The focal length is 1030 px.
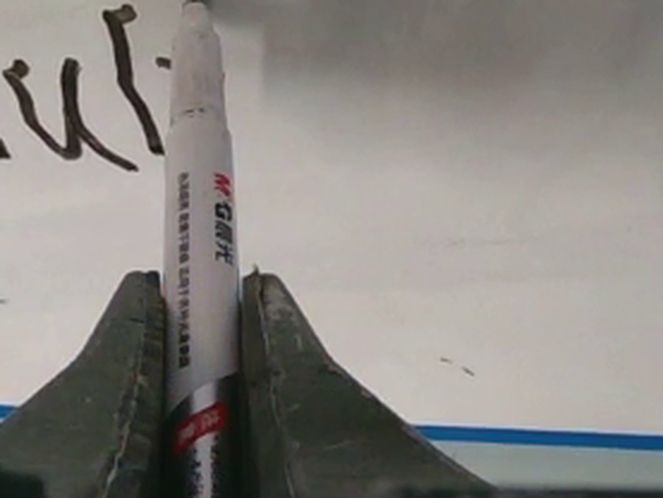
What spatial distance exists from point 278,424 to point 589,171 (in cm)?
11.6

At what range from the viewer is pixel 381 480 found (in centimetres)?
7.9

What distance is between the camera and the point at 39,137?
0.644ft

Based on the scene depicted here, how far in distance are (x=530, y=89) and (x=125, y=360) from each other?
0.098 meters

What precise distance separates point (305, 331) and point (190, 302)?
1.6cm

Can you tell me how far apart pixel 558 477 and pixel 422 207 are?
0.113m

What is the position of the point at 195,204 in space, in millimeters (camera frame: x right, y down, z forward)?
(-19, -6, 139)

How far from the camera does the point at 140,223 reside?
21.3 cm

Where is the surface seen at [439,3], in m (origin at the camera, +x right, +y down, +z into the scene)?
(0.017, -0.039, 0.165)

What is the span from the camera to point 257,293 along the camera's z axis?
0.433 feet

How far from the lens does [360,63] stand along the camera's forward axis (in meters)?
0.175

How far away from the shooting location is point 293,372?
105 mm

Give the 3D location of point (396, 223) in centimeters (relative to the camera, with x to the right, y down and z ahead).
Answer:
(1.2, -0.5, 20.6)

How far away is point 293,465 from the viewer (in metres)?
0.082

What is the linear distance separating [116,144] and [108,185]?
1.2cm

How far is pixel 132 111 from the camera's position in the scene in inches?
7.41

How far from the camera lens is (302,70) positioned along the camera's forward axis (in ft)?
0.582

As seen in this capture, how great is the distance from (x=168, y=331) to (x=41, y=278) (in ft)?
0.399
